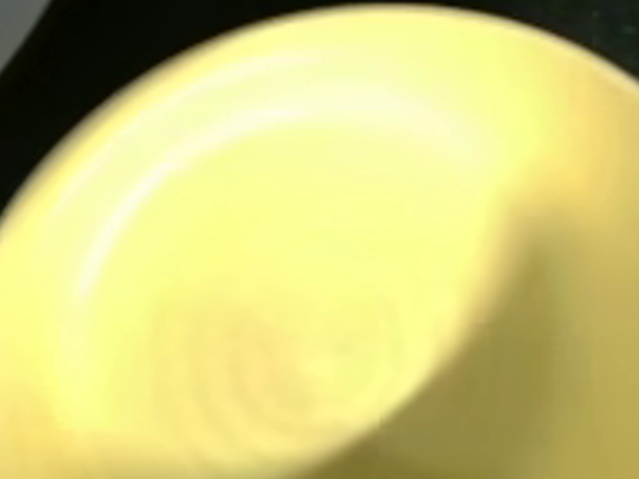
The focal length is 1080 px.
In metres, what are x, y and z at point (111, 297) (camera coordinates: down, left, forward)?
(0.010, 0.035, 0.179)

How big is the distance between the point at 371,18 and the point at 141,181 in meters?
0.049

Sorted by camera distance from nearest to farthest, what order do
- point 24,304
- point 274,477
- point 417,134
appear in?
point 24,304 → point 417,134 → point 274,477

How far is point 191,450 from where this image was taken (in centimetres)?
19.2

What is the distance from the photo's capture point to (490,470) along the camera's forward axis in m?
0.198

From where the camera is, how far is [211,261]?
7.25 inches

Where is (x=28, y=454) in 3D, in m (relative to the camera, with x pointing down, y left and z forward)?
(0.034, 0.046, 0.164)

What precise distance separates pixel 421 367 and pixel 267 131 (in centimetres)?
5.4

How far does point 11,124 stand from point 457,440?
97mm

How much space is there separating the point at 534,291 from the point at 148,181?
0.068 m

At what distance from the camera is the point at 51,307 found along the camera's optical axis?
16.6 centimetres

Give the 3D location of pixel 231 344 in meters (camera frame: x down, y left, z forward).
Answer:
(0.019, 0.016, 0.190)

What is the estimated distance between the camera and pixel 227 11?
0.602ft

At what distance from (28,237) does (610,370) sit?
0.314 feet

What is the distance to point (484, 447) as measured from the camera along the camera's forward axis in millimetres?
198

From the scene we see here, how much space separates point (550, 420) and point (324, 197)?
2.17 inches

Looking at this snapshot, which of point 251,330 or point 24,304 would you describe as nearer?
point 24,304

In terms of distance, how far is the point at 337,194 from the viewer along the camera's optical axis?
0.597ft

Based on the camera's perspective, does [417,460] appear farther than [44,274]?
Yes

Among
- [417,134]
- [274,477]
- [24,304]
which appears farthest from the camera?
[274,477]

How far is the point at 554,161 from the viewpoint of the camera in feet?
0.556

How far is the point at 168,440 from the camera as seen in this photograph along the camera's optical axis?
19.0cm

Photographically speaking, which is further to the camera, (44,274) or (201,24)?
(201,24)
